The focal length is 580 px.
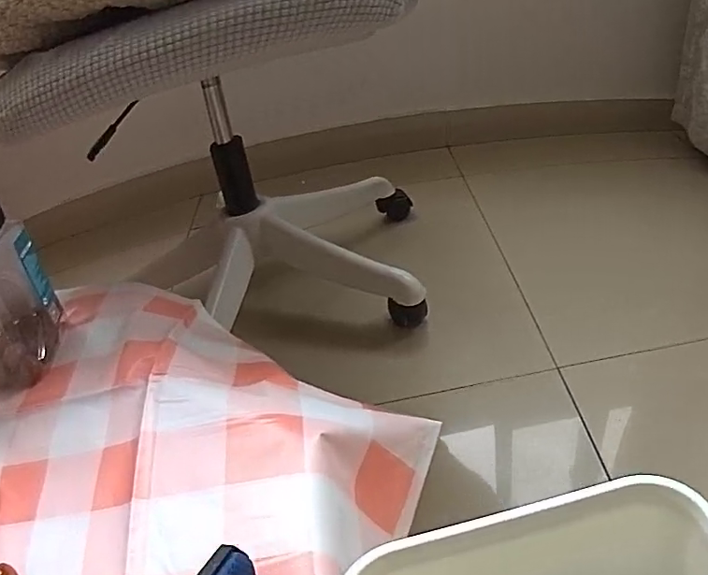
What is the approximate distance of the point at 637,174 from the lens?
1.13 metres

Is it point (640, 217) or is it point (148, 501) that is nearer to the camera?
point (148, 501)

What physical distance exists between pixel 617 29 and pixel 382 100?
574 mm

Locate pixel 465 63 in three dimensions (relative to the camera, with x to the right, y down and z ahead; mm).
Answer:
(227, -521, 1240)

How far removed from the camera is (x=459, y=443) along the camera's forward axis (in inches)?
26.10

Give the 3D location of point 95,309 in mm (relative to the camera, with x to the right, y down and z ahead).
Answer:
(-274, 11, 566)

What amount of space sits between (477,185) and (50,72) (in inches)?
34.99

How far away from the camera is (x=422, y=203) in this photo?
1.14m

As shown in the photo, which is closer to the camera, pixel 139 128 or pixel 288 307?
pixel 288 307

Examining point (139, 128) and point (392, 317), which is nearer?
point (392, 317)

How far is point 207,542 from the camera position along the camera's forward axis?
1.060 feet

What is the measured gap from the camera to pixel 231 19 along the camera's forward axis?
0.48 meters

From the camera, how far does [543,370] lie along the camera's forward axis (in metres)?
0.73

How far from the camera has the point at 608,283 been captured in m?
0.85

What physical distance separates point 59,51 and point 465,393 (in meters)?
0.63

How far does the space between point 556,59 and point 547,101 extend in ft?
0.37

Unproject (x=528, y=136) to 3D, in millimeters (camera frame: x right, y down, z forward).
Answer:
(407, -378, 1336)

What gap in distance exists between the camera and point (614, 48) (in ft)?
3.94

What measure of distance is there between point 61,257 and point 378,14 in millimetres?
1088

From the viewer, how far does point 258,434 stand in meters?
0.39

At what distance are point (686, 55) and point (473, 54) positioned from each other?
1.614ft

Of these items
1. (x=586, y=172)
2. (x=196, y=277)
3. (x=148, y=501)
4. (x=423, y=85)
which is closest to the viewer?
(x=148, y=501)

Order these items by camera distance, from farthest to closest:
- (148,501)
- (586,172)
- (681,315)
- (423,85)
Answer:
1. (423,85)
2. (586,172)
3. (681,315)
4. (148,501)
